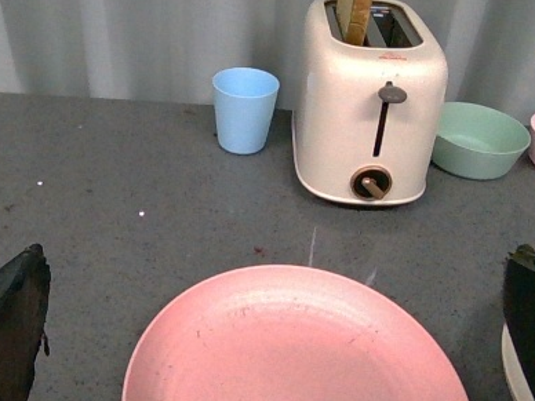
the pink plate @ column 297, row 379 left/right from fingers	4 cm right
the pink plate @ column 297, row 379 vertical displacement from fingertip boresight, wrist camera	27 cm down
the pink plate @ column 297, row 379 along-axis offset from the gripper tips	18 cm
